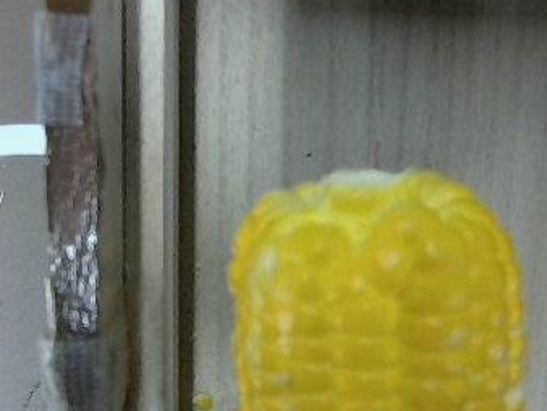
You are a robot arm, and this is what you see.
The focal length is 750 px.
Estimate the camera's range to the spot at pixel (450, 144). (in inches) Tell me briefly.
The spot at pixel (450, 144) sits about 10.1 inches away.
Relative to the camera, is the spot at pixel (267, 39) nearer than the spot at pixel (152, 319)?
no
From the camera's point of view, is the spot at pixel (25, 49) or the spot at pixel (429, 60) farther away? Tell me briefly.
Looks like the spot at pixel (25, 49).
